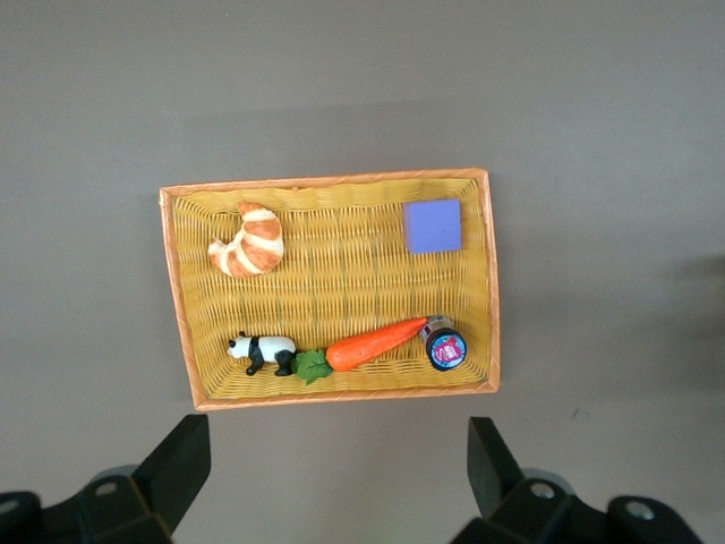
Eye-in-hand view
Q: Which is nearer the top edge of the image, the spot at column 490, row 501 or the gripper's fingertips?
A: The gripper's fingertips are nearer the top of the image than the spot at column 490, row 501.
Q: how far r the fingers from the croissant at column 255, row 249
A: The croissant at column 255, row 249 is 41.2 cm away.
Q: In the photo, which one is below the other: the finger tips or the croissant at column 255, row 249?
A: In the photo, the finger tips are below the croissant at column 255, row 249.
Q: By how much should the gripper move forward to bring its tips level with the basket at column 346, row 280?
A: About 43.9 cm, forward only.
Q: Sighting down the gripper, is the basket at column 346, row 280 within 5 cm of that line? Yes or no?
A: Yes
